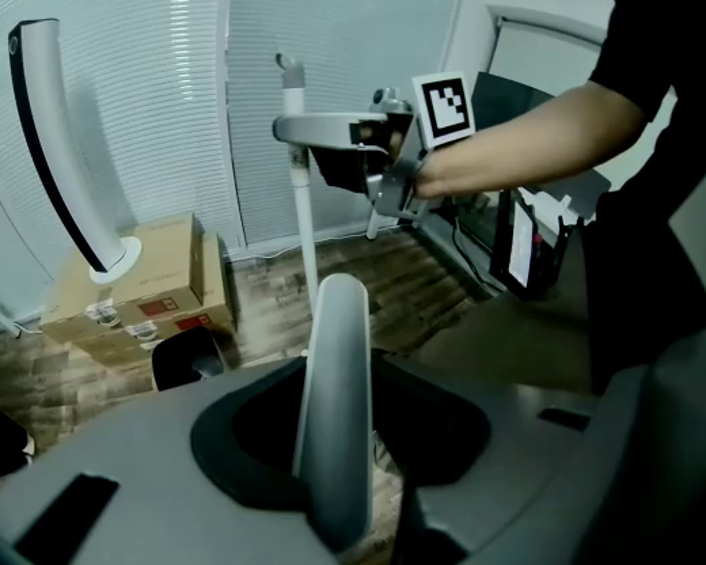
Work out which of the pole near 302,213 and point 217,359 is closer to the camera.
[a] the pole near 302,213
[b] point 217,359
a
